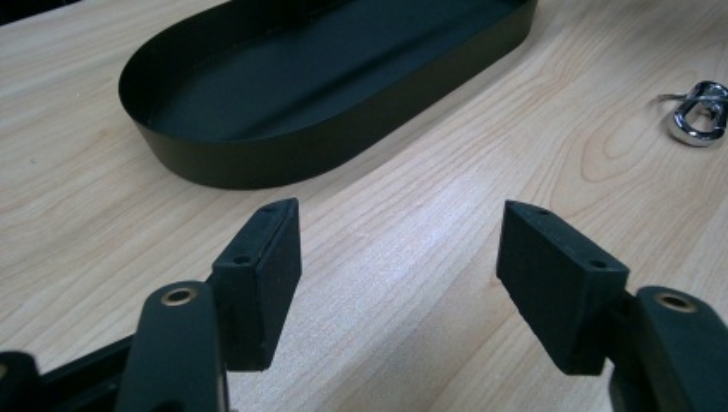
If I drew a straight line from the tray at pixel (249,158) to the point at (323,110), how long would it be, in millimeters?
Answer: 67
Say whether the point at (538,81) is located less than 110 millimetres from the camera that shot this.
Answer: Nope.
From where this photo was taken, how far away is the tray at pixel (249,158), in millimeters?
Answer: 167
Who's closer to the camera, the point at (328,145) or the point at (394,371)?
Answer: point at (394,371)
